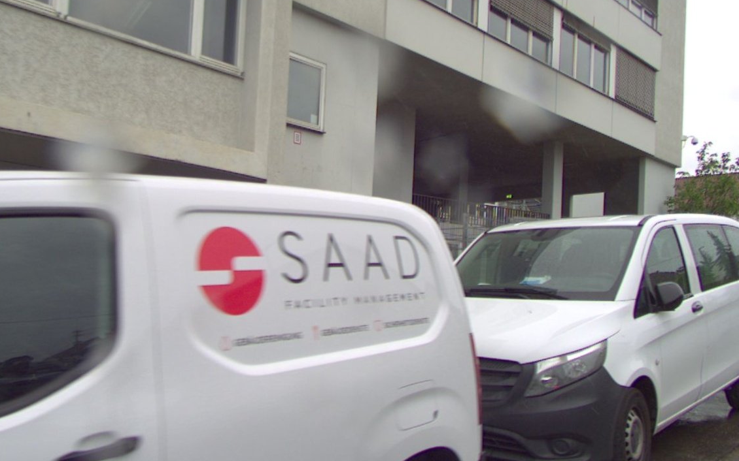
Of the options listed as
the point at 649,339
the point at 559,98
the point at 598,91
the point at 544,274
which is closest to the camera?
the point at 649,339

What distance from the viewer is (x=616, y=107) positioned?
2506 cm

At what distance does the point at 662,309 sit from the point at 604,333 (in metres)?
0.87

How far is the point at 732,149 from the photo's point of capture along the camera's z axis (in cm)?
2776

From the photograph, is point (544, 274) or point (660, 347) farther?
point (544, 274)

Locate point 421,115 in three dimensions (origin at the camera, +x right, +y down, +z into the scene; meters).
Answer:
(1.68, -3.77, 23.05)

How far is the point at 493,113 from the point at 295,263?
2083 cm

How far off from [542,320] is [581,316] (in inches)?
9.8

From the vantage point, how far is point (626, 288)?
4.96 metres

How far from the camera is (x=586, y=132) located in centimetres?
2498

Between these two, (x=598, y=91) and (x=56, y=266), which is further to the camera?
(x=598, y=91)

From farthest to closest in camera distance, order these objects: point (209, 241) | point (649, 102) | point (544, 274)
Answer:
point (649, 102)
point (544, 274)
point (209, 241)

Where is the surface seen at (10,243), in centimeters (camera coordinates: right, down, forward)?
(-91, 3, 153)

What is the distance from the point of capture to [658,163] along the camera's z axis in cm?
2870

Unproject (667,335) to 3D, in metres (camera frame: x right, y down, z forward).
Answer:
(2.10, 0.74, 5.09)

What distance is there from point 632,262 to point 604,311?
58cm

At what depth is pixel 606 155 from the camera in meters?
29.0

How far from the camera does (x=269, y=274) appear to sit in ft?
6.94

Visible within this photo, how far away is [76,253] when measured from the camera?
172cm

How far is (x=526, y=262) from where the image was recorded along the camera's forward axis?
22.4ft

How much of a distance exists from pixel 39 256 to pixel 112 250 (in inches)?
8.2

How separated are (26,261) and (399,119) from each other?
19.9 m

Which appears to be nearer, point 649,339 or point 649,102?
point 649,339
